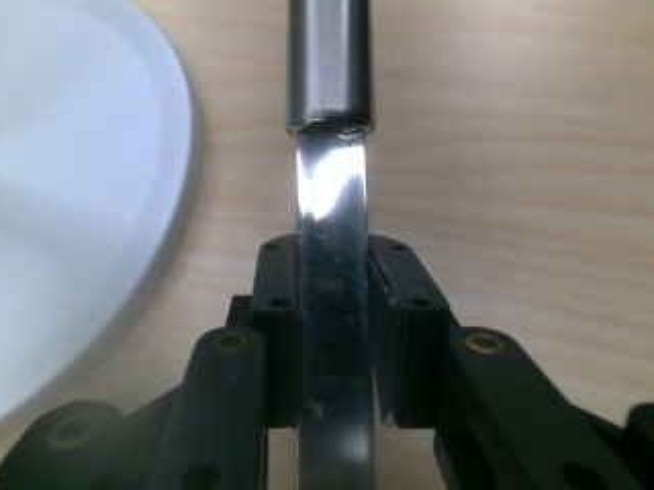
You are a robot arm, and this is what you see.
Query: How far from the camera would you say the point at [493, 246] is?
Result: approximately 141 mm
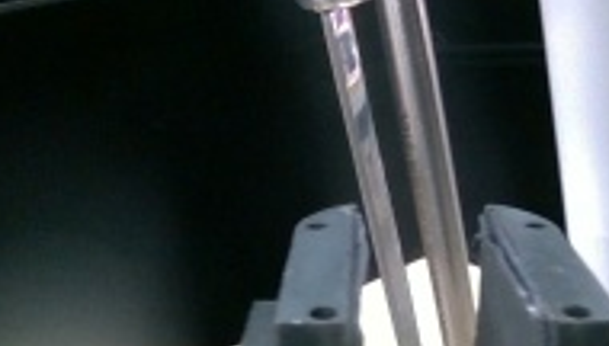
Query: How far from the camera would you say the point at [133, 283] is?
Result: approximately 1377 mm
